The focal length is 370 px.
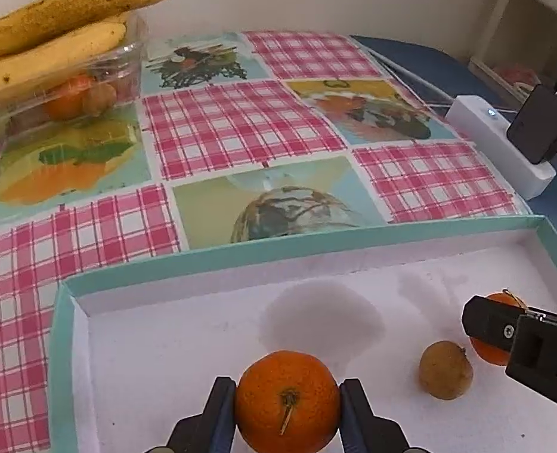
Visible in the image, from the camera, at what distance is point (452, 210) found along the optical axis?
23.4cm

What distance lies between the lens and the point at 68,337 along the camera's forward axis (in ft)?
0.41

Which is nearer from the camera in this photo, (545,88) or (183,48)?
(545,88)

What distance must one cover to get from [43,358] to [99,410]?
0.133 feet

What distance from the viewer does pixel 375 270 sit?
0.19 metres

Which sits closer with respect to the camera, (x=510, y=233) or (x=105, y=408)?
(x=105, y=408)

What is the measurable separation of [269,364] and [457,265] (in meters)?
0.15

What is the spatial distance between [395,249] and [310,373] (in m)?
0.10

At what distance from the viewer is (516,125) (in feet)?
0.88

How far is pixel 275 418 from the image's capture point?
94mm

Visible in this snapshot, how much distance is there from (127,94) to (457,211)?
0.885 ft

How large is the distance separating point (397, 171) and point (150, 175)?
162 millimetres

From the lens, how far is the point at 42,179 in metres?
0.20

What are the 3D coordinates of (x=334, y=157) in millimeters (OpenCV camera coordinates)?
(37, -47, 241)

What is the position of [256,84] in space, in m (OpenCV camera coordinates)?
(-0.020, -0.130, 0.315)

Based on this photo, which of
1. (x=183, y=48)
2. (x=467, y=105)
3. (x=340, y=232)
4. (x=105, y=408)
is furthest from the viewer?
(x=183, y=48)

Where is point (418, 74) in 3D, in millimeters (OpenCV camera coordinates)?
(166, -192, 398)

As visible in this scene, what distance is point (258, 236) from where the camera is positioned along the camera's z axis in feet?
0.64

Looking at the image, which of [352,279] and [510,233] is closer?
[352,279]

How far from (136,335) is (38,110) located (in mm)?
208

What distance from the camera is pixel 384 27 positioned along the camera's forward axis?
1.487 feet

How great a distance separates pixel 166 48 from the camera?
1.139ft

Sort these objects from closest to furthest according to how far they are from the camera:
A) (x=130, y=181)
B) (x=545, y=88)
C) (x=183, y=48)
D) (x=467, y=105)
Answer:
1. (x=130, y=181)
2. (x=545, y=88)
3. (x=467, y=105)
4. (x=183, y=48)
